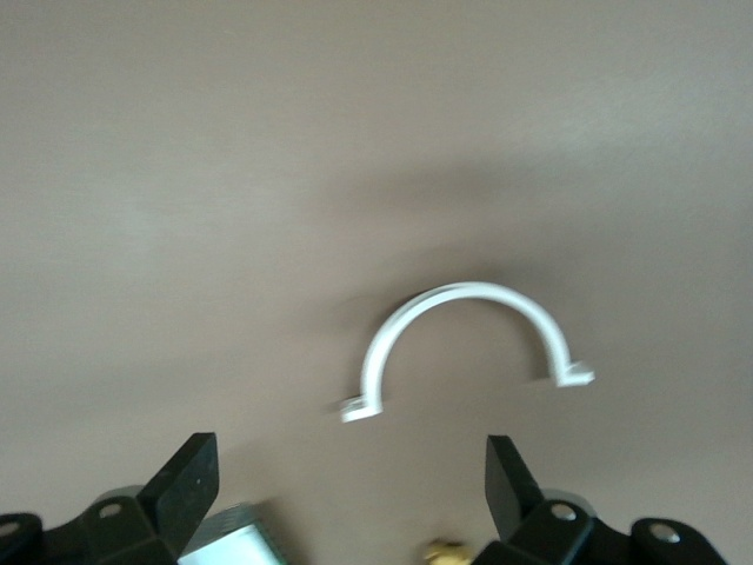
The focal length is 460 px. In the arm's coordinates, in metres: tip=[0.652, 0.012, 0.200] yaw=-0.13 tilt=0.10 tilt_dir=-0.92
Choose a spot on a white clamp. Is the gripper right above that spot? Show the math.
White clamp: pixel (471, 291)
Spot straight below the gripper: (350, 326)
Gap right in the image ≈ 0.092 m
Gap up in the image ≈ 0.029 m
Image right, in the arm's axes = (cos(yaw), sin(yaw)) = (cos(-0.13), sin(-0.13)) = (0.992, -0.130)
Image up, in the arm's axes = (-sin(yaw), cos(yaw)) = (0.130, 0.992)
Move = gap right × image right + gap up × image up = 0.092 × (0.992, -0.130) + 0.029 × (0.130, 0.992) = (0.095, 0.017) m
New position = tip + move = (0.652, 0.012) + (0.095, 0.017) = (0.747, 0.029) m
Distance to move = √(0.095² + 0.017²) = 0.097 m
Lined up (within 0.02 m)? 0.097 ≥ 0.02, so no
